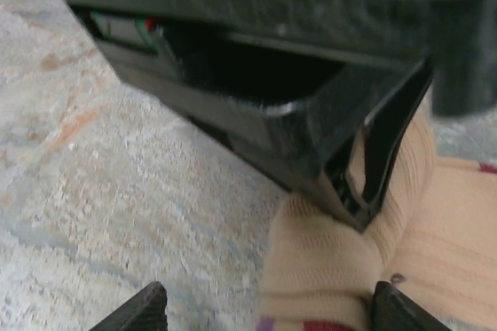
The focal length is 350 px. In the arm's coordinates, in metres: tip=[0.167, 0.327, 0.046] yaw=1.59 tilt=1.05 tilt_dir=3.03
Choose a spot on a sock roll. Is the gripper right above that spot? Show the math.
Sock roll: at (316, 317)
Spot straight below the gripper: (269, 302)
Offset right in the picture ≈ 0.014 m
Offset up in the picture ≈ -0.002 m
Picture right, in the arm's axes = (cos(yaw), sin(yaw)) = (cos(1.59), sin(1.59)) = (-0.019, 1.000)
Picture up, in the arm's axes = (-sin(yaw), cos(yaw)) = (-1.000, -0.019)
Move = offset right * picture right + offset up * picture up = 0.014 * (-0.019, 1.000) + (-0.002) * (-1.000, -0.019) = (0.002, 0.014) m
Target = tip + move = (0.167, 0.327) + (0.002, 0.014) = (0.169, 0.341) m
Distance to move = sqrt(0.002^2 + 0.014^2) = 0.014 m
Lined up (within 0.02 m)? 0.014 < 0.02, so yes
